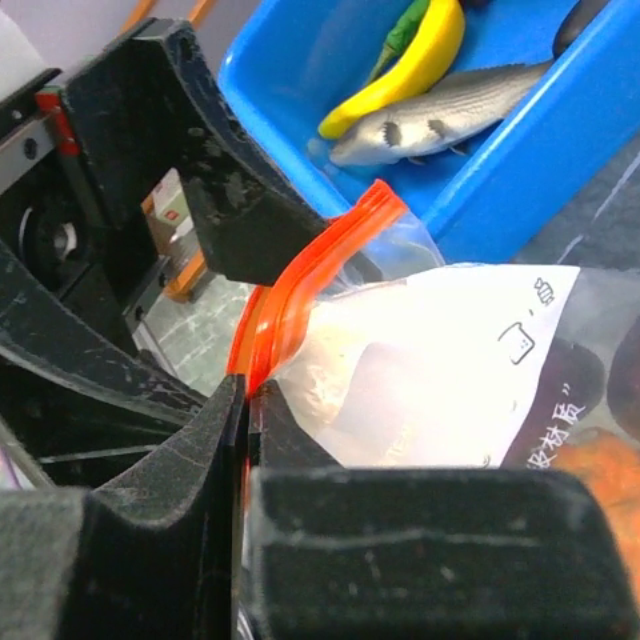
Compute the distance from the fingertips to the yellow banana. No need to be exact. Tell me briefly.
approx 41 cm
What is the distance that the fingertips are from the grey fish at (427, 123)? No need to be exact. Tell me briefly.
I'd put it at 35 cm.
